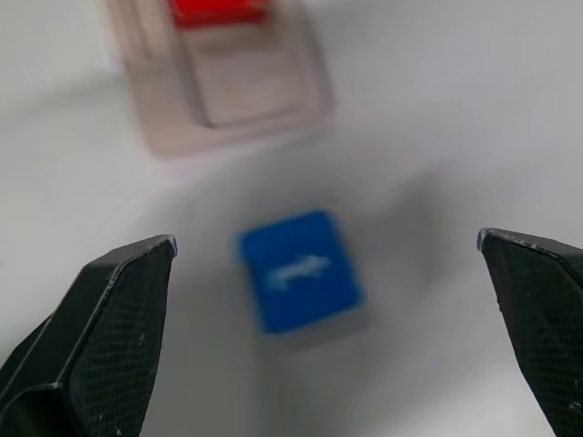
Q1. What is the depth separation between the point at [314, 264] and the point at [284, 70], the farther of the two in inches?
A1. 1

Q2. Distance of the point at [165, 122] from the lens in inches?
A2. 7

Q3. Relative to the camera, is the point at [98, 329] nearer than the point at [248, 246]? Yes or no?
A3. yes

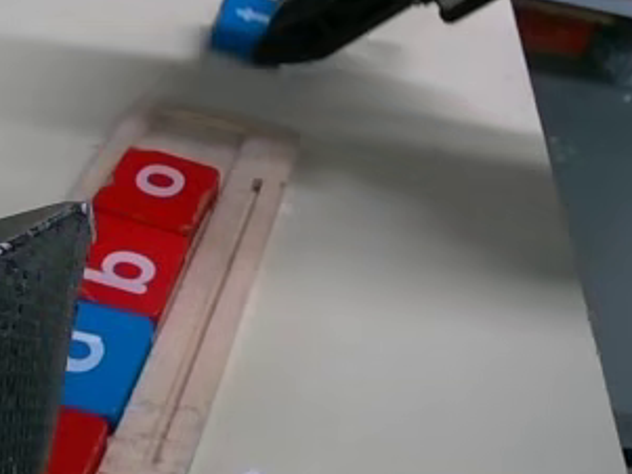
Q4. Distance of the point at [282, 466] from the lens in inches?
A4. 8

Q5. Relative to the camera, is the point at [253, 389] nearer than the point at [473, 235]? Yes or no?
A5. yes

